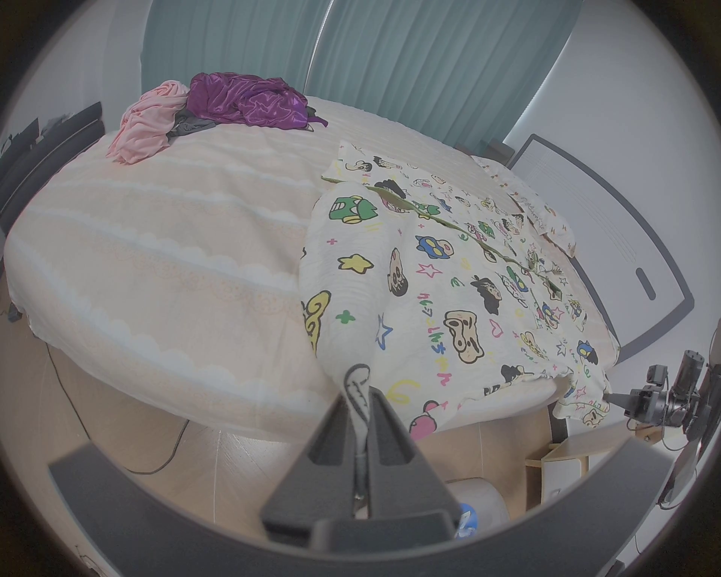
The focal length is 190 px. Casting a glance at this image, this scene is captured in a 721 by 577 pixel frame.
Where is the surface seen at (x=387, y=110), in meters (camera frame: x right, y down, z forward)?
(0.209, -1.316, 1.116)

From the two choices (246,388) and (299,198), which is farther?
(299,198)

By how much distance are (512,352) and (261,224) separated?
261mm

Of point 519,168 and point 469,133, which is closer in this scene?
point 519,168

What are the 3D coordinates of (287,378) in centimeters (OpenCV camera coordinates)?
(-4.3, 5.4, 10.7)

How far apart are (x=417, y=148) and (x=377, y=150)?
29.8 cm

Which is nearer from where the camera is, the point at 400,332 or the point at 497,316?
the point at 400,332

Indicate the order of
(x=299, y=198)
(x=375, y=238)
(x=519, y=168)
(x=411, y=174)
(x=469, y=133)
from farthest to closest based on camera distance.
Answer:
(x=469, y=133)
(x=519, y=168)
(x=411, y=174)
(x=299, y=198)
(x=375, y=238)

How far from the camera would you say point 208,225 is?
0.144m

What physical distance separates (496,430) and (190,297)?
93.2 centimetres

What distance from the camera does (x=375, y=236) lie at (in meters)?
0.143

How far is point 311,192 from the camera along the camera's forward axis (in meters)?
0.219

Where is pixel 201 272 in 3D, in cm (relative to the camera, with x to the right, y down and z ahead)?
(-11.7, -1.2, 12.0)

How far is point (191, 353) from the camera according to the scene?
0.095 m

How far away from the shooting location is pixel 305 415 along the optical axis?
106 mm

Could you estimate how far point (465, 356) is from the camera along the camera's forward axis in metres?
0.124

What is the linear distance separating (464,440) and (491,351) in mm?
627

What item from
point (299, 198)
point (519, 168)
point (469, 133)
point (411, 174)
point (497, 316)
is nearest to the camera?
point (497, 316)

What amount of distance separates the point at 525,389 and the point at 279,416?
9.75 inches

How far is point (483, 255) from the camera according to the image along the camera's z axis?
251 millimetres

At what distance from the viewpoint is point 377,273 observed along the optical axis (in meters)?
0.123

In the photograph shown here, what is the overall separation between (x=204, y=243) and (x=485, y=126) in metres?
2.069

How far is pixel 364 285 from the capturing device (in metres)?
0.112
